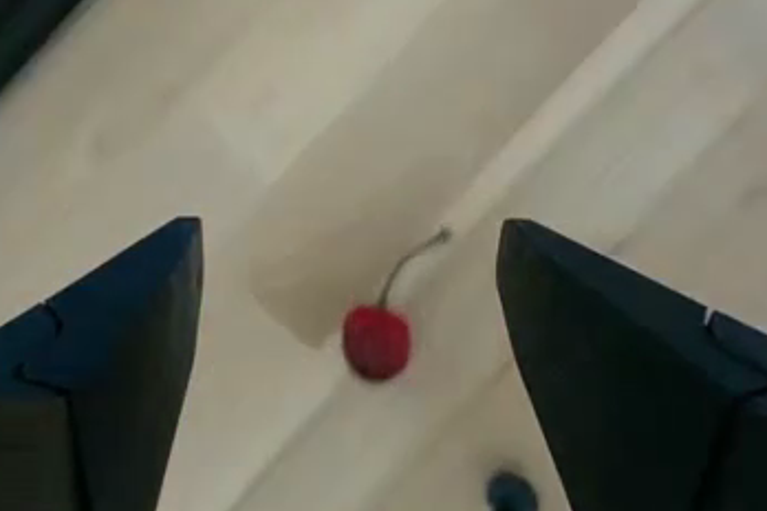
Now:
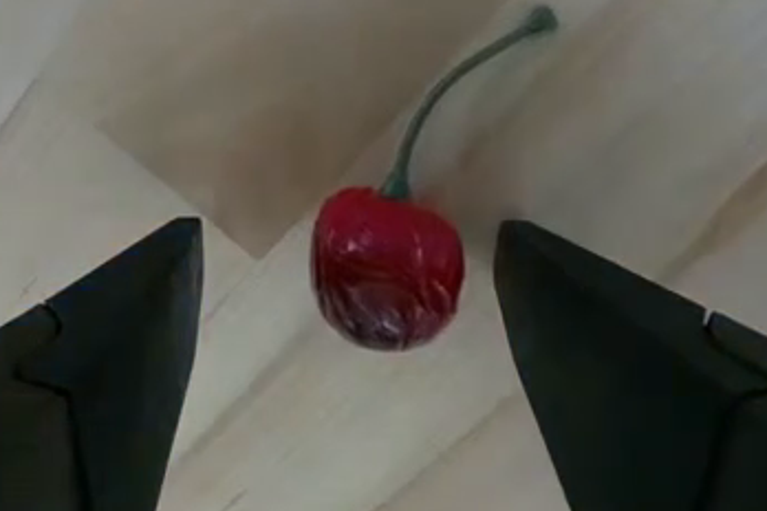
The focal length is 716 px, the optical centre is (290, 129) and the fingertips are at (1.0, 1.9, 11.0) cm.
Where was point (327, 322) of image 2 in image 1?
[349, 371]
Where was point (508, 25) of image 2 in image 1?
[431, 234]
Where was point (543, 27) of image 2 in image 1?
[446, 236]
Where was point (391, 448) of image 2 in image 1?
[390, 448]
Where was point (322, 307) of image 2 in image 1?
[347, 363]
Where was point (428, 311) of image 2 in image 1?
[398, 361]
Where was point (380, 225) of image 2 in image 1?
[378, 321]
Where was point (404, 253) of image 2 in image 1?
[386, 334]
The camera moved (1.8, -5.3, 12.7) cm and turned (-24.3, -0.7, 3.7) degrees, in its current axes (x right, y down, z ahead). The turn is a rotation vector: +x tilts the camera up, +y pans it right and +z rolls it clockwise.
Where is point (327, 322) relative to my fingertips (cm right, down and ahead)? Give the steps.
In image 1: (349, 371)
Lens distortion: small
Without the rotation = (349, 371) rotated by (24.3, 0.7, -3.7) degrees = (360, 54)
Parallax in y = 54 − 322 = -268 px
Pixels from centre = 54 − 129 = -75 px
Depth = (focal length × move down − pixels from centre × move ahead) ÷ parallax = (716 × (-5.3) − (-75) × 12.7) ÷ (-268) = (-3794.8 − (-952.5)) ÷ (-268) = -2842.3 ÷ (-268) = 10.6 cm
Right of the camera = (x − centre x) × depth ÷ focal length = (327 − 290) × 10.6 ÷ 716 = 0.5 cm
Down from the camera = (y − centre y) × depth ÷ focal length = (322 − 129) × 10.6 ÷ 716 = 2.9 cm
From the fingertips = (right, down, depth) − fingertips = (0.5, 2.9, 10.6) − (1.0, 1.9, 11.0) = (-0.5, 1.0, -0.4) cm
If I closed now, would that point be between the fingertips? yes
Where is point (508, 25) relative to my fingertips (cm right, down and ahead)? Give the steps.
In image 1: (431, 234)
Lens distortion: small
Without the rotation = (431, 234) rotated by (24.3, 0.7, -3.7) degrees = (441, -86)
Parallax in y = -86 − 25 = -111 px
Pixels from centre = -86 − 129 = -215 px
Depth = (focal length × move down − pixels from centre × move ahead) ÷ parallax = (716 × (-5.3) − (-215) × 12.7) ÷ (-111) = (-3794.8 − (-2730.5)) ÷ (-111) = -1064.3 ÷ (-111) = 9.6 cm
Right of the camera = (x − centre x) × depth ÷ focal length = (508 − 290) × 9.6 ÷ 716 = 2.9 cm
Down from the camera = (y − centre y) × depth ÷ focal length = (25 − 129) × 9.6 ÷ 716 = -1.4 cm
From the fingertips = (right, down, depth) − fingertips = (2.9, -1.4, 9.6) − (1.0, 1.9, 11.0) = (1.9, -3.3, -1.4) cm
If I closed now, would that point be between the fingertips? no
